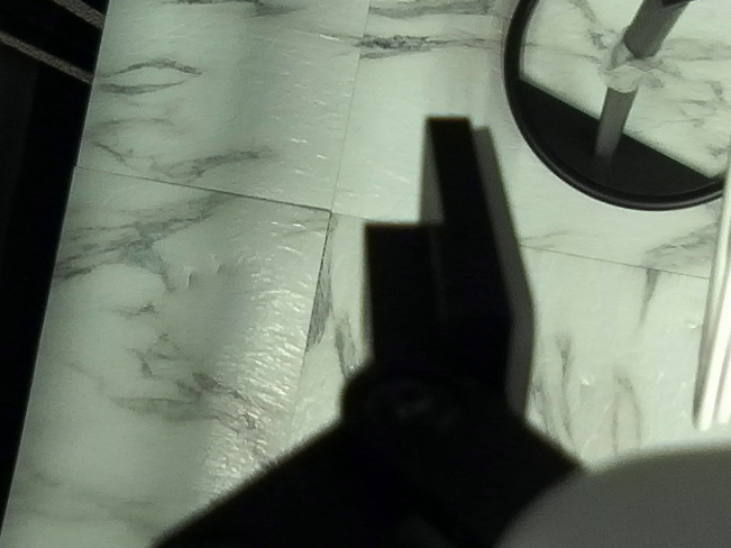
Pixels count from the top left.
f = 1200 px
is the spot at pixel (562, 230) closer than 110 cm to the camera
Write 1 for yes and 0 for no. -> 1
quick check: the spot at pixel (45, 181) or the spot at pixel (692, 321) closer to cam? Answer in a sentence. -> It looks like the spot at pixel (692, 321) is nearer.
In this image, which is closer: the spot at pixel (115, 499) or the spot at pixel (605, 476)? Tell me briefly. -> The spot at pixel (605, 476), by the look of it.
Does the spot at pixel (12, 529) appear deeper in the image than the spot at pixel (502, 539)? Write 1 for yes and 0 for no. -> 1
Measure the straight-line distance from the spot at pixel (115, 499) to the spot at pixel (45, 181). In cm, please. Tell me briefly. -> About 25.5 cm apart.
